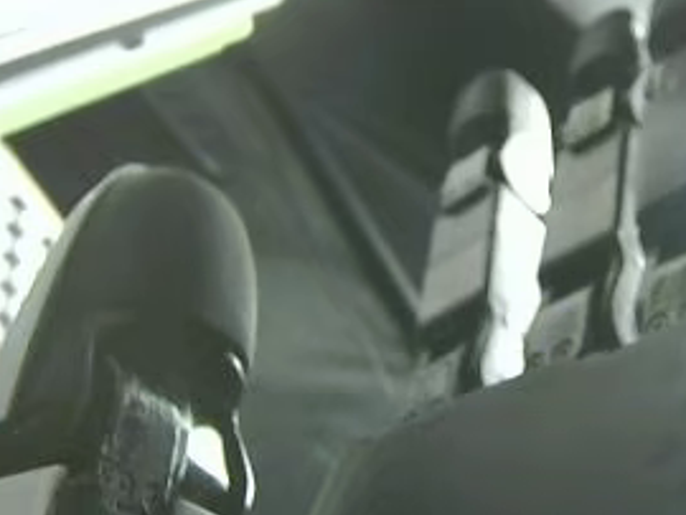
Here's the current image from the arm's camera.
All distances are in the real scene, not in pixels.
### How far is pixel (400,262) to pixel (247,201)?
about 182 mm

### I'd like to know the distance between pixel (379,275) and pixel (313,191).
about 117 mm

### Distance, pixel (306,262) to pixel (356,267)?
about 58 mm

